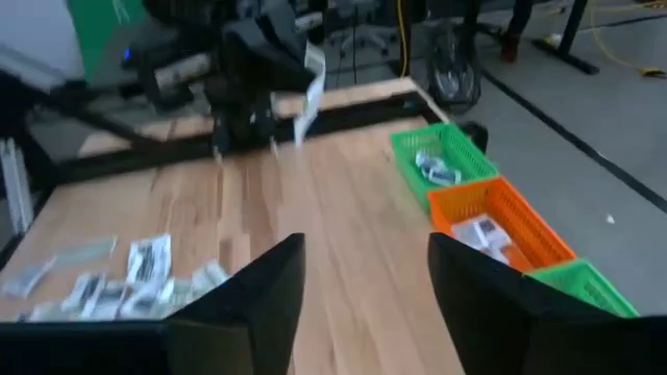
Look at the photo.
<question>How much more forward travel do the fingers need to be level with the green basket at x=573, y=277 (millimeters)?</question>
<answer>203 mm.</answer>
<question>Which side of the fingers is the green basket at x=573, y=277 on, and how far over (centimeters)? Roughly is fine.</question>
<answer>Best guess: 24 cm to the right.</answer>
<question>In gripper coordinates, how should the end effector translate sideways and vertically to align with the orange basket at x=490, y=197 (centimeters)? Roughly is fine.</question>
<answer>You'd move 20 cm to the right and 12 cm down.</answer>
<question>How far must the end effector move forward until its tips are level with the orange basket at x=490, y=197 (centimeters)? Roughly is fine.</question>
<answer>Estimated 34 cm.</answer>
